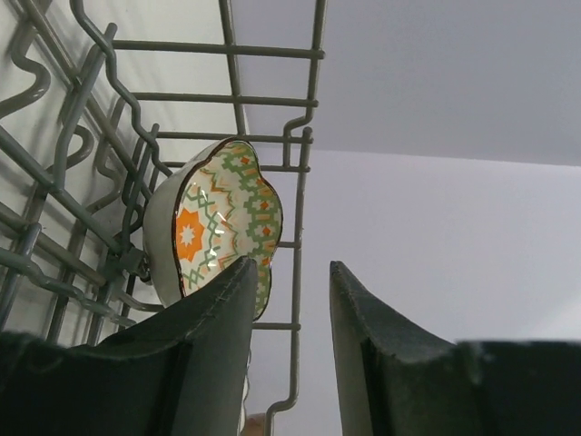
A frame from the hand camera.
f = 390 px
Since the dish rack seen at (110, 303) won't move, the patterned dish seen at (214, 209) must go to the left in the image to meet it.
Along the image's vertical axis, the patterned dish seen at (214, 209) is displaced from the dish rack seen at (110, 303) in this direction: up.
